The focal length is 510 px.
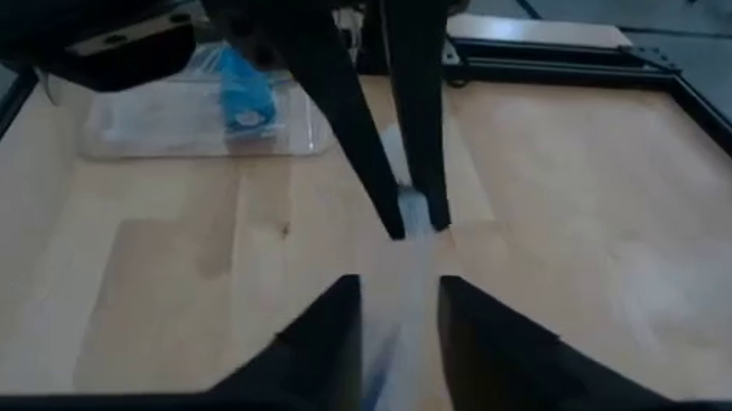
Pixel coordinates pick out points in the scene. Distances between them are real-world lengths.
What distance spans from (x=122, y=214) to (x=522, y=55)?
502 mm

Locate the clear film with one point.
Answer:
(397, 338)

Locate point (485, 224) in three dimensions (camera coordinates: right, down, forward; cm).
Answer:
(9.9, 1.7, 42.6)

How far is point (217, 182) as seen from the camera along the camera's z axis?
41.7cm

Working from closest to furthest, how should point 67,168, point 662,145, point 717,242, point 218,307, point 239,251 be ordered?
point 218,307 → point 239,251 → point 67,168 → point 717,242 → point 662,145

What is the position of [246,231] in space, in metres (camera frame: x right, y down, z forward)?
(-0.092, 0.020, 0.384)

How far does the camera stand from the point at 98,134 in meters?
0.435

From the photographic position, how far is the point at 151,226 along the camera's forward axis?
0.373 m

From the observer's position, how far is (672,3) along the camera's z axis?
11.434 ft

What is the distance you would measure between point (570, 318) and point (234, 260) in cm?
24.7

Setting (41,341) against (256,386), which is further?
(41,341)

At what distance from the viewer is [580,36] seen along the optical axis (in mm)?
712

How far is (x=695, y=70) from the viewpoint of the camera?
2.798m

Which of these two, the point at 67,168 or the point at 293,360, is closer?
the point at 293,360

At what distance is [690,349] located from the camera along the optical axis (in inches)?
14.24

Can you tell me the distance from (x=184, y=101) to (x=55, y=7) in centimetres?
35.0

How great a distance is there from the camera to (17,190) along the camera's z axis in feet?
1.248

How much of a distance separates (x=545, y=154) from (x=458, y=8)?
37.6 cm
